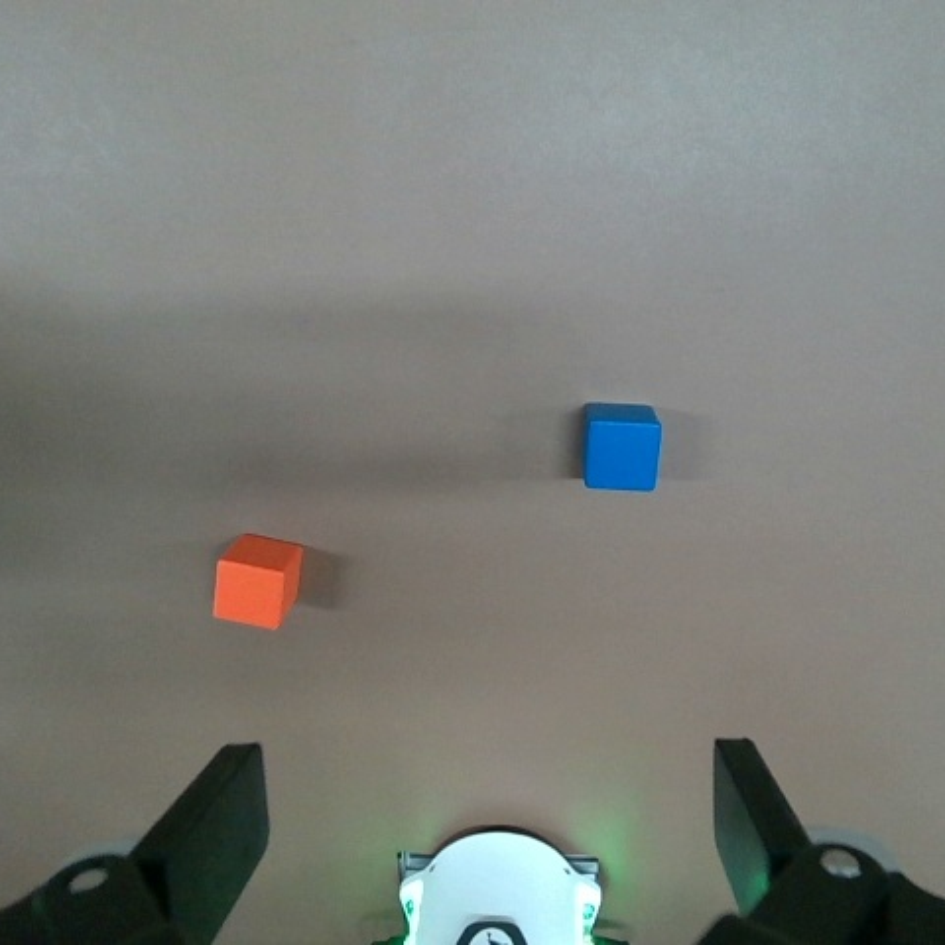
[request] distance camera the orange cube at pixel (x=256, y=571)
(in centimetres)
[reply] The depth is 55.4 centimetres.
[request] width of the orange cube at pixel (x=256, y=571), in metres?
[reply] Somewhere near 0.060 metres.
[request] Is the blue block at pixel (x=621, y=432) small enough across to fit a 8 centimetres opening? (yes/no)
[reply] Yes.
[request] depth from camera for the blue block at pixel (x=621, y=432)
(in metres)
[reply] Roughly 0.514 metres from the viewpoint.
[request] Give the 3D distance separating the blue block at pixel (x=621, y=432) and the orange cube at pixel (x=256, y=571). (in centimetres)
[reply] ~28.2 centimetres
